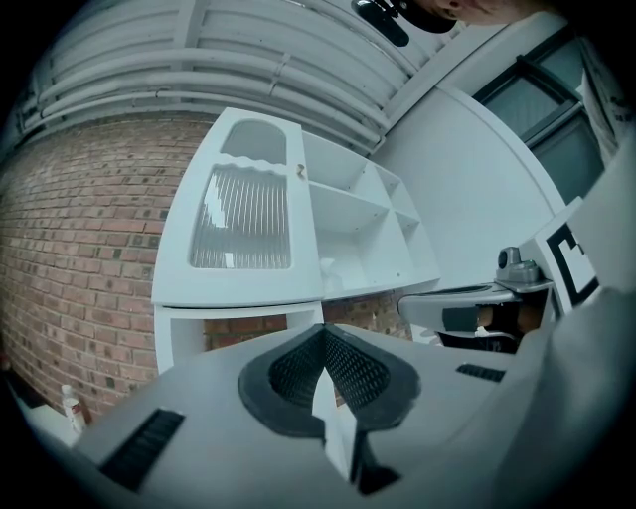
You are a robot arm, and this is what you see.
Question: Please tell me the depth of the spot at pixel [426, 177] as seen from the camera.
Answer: 94.6 cm.

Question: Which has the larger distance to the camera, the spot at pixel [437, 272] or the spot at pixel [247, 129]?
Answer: The spot at pixel [437, 272].

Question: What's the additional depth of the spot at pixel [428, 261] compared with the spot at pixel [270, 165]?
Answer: 32.8 cm.

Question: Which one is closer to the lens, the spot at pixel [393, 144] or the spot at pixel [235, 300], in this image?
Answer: The spot at pixel [235, 300].

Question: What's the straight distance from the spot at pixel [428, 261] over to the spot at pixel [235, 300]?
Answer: 82.3 cm.

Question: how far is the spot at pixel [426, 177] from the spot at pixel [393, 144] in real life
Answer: 53.4 cm.

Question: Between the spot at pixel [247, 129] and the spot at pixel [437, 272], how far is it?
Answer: 98.1 cm.

